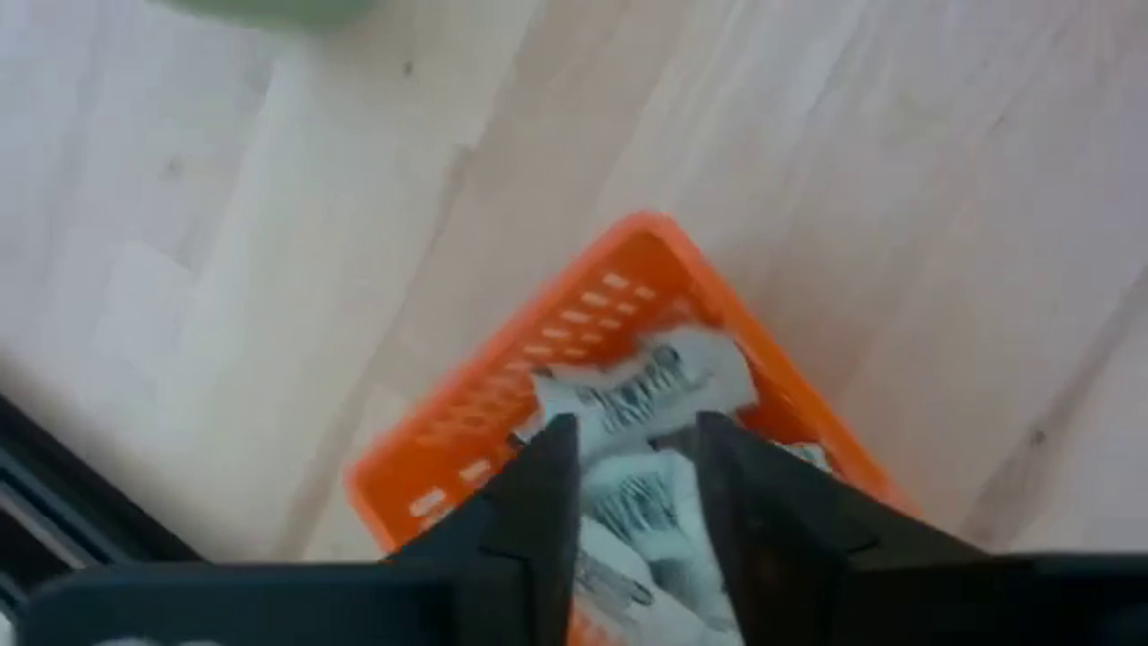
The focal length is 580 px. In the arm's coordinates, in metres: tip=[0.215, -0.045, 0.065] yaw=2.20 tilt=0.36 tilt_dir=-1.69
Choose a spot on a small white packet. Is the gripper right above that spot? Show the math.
Small white packet: at (635, 401)
Spot straight below the gripper: (655, 395)
Gap right in the image ≈ -0.005 m
Gap up in the image ≈ -0.001 m
Image right, in the arm's axes = (cos(yaw), sin(yaw)) = (cos(2.20), sin(2.20)) = (-0.589, 0.808)
Image up, in the arm's axes = (-sin(yaw), cos(yaw)) = (-0.808, -0.589)
Move = gap right × image right + gap up × image up = -0.005 × (-0.589, 0.808) + (-0.001) × (-0.808, -0.589) = (0.004, -0.003) m
Goal = tip + move = (0.215, -0.045) + (0.004, -0.003) = (0.219, -0.048) m
Distance to move = √(0.004² + (-0.003)²) = 0.005 m
Lined up (within 0.02 m)? 0.005 < 0.02, so yes
